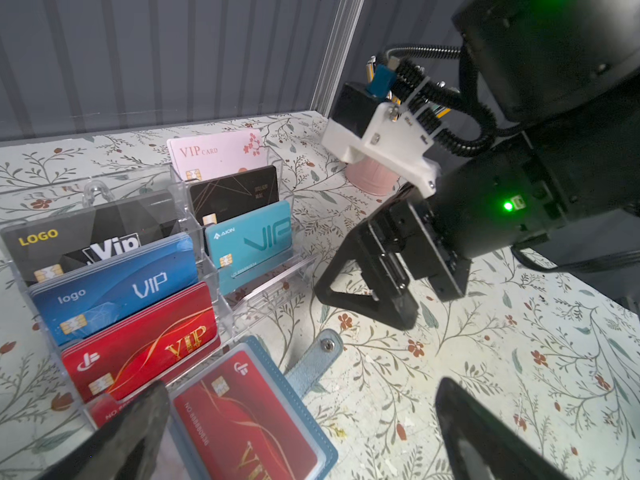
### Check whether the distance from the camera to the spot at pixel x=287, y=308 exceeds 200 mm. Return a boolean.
true

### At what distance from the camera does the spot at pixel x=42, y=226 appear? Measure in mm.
About 133 mm.

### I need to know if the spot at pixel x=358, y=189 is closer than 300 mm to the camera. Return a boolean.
false

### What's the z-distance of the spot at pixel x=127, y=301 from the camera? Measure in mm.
I'd say 164 mm.

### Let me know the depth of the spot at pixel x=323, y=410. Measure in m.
It's 0.211 m away.

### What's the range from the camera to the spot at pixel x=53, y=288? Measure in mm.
I'd say 131 mm.

